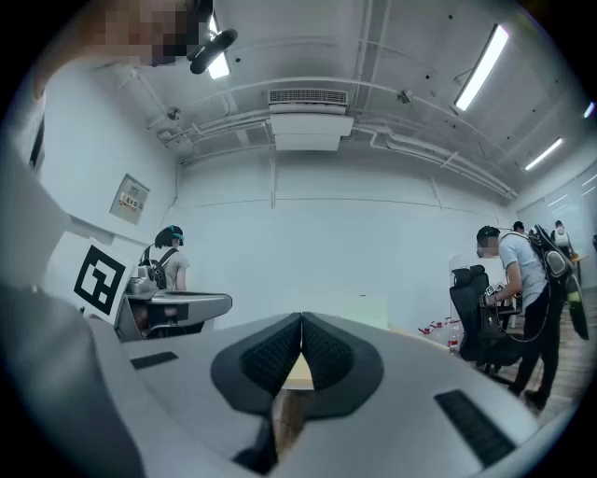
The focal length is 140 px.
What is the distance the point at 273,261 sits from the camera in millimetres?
1578

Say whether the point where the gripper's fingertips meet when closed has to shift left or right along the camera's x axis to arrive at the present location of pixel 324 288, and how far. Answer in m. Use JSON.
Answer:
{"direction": "right", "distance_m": 0.261}

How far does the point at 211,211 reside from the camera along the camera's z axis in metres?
1.772

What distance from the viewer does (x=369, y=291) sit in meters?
1.468

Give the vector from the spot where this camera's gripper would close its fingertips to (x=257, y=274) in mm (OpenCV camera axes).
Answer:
(-481, 319, 1435)

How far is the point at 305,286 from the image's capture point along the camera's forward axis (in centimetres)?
150.1

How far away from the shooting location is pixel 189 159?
1.858 metres

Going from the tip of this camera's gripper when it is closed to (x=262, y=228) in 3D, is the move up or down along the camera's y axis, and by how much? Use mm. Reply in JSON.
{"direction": "up", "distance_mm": 224}

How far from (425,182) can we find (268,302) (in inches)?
122.18

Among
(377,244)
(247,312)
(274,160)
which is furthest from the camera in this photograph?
(274,160)

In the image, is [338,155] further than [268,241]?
Yes

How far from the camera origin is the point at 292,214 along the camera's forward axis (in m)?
1.731

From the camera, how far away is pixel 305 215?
1.725 meters

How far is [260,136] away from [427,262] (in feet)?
10.369

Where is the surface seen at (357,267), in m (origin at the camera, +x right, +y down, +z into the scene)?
(0.653, 0.291, 1.546)

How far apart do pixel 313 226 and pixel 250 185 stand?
108.1 centimetres

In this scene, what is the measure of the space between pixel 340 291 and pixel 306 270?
44.2 cm

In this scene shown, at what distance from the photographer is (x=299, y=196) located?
5.899 ft

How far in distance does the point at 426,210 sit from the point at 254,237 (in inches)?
100.91

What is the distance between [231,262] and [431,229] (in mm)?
2813

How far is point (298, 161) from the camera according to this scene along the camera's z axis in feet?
6.507

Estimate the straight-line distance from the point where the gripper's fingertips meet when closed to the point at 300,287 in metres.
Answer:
1.461

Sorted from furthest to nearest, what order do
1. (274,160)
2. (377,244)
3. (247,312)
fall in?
1. (274,160)
2. (377,244)
3. (247,312)

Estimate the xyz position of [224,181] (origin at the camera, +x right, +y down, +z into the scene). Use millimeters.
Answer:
(-1160, -919, 1888)

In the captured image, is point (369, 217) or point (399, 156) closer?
point (369, 217)

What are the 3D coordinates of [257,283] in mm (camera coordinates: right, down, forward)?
(-483, 463, 1516)

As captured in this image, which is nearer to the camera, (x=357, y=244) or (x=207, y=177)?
(x=357, y=244)
